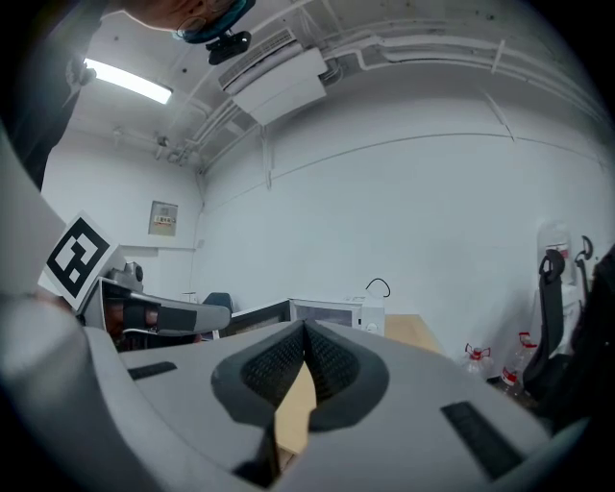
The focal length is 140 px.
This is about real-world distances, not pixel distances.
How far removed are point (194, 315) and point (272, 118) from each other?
1969mm

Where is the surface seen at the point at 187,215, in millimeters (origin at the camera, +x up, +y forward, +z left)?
(522, 2039, 2047)

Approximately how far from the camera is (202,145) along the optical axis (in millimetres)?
1688

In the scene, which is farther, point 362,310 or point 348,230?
point 348,230

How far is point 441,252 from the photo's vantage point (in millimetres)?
768

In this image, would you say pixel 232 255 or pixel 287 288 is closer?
pixel 287 288

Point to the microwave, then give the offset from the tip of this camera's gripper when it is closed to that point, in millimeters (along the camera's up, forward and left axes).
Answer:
(327, 313), offset (-249, 505, -94)

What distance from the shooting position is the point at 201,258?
2.108m

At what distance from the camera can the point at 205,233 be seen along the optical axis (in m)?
2.101

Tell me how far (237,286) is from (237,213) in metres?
0.905

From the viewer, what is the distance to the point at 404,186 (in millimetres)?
912

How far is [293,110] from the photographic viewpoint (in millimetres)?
1497

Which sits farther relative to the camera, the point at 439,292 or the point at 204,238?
the point at 204,238

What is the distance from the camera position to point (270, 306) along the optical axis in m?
0.550

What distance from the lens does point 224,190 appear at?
193.5 cm

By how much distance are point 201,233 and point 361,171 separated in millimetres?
2534

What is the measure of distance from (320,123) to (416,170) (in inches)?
43.30

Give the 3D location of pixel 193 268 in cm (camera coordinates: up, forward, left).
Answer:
(-37.4, 205.4, 191.4)
